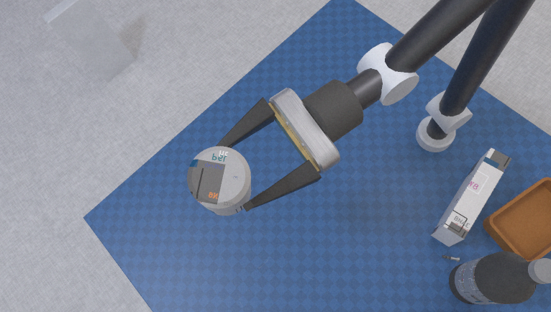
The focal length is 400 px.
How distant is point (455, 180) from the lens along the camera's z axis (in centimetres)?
84.2

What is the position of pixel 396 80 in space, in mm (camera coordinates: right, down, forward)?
(157, -98, 517)

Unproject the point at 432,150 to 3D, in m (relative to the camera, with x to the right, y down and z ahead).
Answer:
(0.339, -0.012, 0.859)

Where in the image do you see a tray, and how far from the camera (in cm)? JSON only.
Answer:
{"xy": [535, 220], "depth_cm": 79.1}

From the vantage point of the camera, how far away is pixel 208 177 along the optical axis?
43.9 centimetres

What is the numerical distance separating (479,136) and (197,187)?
2.259 ft

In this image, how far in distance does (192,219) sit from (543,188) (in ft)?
2.42

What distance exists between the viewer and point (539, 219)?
2.594 feet

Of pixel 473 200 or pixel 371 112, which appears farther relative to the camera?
pixel 371 112

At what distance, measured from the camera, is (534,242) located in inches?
30.59

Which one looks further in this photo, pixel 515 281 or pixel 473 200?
pixel 473 200

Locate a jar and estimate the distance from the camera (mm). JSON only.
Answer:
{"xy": [220, 180], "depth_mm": 439}

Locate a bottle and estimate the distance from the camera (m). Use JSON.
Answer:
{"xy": [501, 278], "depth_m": 0.569}

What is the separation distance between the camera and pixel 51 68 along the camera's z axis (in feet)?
6.58

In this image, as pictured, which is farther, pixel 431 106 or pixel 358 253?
pixel 358 253

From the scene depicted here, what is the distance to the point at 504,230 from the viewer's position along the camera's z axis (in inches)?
31.18

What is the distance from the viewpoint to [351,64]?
97.4 centimetres

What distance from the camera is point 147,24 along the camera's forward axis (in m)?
2.02

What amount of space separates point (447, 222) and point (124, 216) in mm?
684

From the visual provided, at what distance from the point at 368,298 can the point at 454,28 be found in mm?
537

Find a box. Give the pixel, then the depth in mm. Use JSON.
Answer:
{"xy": [470, 198], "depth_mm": 728}
